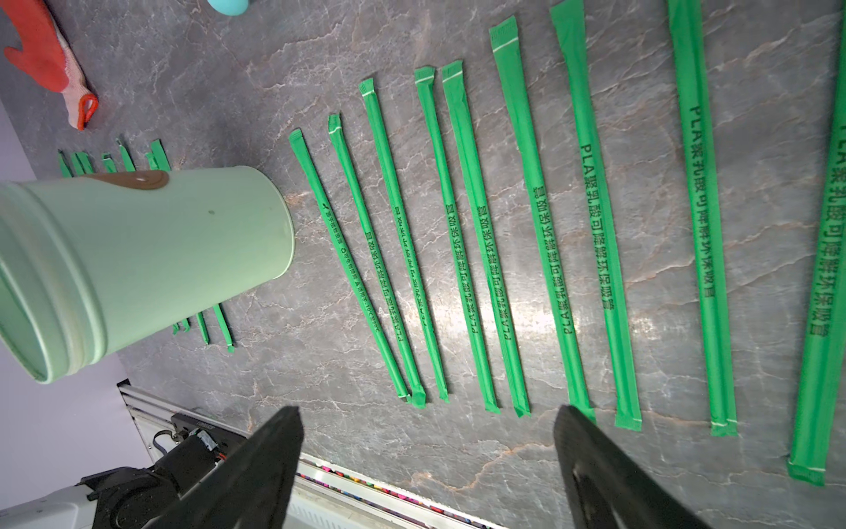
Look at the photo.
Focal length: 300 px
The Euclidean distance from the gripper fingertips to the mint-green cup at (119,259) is 194 mm.
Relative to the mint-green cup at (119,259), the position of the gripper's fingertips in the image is lower.
